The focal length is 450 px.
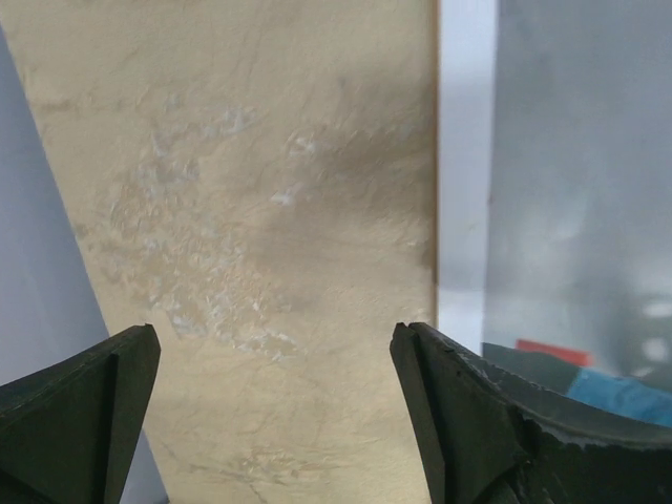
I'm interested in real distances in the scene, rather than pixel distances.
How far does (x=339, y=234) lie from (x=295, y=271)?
0.091 ft

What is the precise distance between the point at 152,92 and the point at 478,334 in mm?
166

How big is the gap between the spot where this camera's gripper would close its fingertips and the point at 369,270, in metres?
0.05

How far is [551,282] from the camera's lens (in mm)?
160

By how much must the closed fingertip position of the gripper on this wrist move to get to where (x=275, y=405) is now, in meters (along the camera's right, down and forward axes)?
(-0.012, 0.052, 0.080)

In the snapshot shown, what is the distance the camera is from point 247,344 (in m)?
0.22

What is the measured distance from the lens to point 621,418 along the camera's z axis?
0.253 feet

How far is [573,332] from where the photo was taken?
16.3 cm

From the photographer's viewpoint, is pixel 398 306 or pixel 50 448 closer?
pixel 50 448

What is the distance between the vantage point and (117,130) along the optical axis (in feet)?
0.66

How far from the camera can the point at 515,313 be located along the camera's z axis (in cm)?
16.9

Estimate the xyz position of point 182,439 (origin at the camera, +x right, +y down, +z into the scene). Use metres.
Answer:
(-0.093, 0.113, 0.264)

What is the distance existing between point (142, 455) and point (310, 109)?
0.830ft

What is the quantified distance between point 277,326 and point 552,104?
139 millimetres

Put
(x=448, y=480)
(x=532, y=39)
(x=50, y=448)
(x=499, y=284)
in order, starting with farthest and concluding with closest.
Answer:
(x=499, y=284) > (x=532, y=39) > (x=448, y=480) > (x=50, y=448)

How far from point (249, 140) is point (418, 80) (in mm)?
69

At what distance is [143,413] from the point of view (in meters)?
0.13

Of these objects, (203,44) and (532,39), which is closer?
(532,39)

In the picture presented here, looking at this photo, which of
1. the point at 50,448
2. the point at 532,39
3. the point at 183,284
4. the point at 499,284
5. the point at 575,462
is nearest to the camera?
the point at 575,462

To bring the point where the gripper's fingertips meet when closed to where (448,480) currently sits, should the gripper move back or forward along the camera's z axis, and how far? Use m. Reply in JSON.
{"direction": "back", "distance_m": 0.036}

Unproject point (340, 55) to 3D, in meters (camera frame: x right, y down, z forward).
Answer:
(0.001, -0.068, 0.158)

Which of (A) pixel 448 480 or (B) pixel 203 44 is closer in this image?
(A) pixel 448 480

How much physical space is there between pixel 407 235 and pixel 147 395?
0.11m

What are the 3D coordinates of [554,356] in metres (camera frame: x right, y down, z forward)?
(0.079, 0.038, 0.168)

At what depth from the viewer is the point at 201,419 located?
25.1cm

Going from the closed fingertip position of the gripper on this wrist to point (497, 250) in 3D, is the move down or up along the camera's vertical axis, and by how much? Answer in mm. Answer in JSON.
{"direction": "up", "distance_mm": 27}

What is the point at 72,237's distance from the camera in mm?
237
